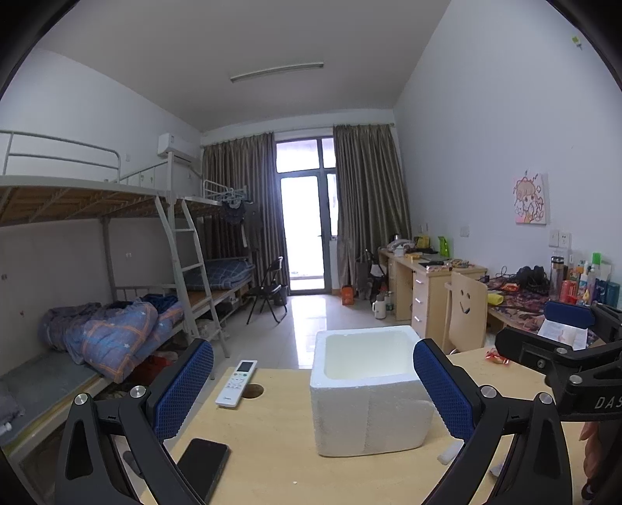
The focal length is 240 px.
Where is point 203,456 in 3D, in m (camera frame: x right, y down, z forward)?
(-0.178, 0.304, 0.273)

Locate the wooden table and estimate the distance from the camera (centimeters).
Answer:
(271,446), 32.3 centimeters

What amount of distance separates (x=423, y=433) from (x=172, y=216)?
1.959 metres

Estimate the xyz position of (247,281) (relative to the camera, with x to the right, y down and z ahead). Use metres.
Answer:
(-0.943, 0.159, 3.379)

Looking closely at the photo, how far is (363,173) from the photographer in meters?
3.422

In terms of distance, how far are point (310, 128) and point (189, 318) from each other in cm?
336.5

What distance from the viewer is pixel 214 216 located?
3.710 m

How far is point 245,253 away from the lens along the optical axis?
374.2 centimetres

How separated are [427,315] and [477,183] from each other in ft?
3.794

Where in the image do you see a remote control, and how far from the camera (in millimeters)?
(237, 382), 492 millimeters

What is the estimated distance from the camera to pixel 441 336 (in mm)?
1646

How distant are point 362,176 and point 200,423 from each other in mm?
3664

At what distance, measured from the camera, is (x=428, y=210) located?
2.682 metres

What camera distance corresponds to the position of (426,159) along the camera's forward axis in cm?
245.9

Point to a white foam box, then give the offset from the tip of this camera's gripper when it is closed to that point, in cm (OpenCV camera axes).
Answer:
(369, 392), offset (7.1, 11.6, 13.1)

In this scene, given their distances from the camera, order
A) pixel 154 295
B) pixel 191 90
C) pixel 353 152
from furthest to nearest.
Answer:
pixel 353 152, pixel 191 90, pixel 154 295

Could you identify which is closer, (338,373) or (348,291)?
(338,373)

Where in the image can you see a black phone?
[204, 466]

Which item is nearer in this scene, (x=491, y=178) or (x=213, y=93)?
(x=491, y=178)

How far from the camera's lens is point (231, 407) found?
42.5cm

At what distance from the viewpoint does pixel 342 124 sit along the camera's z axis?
11.010 feet
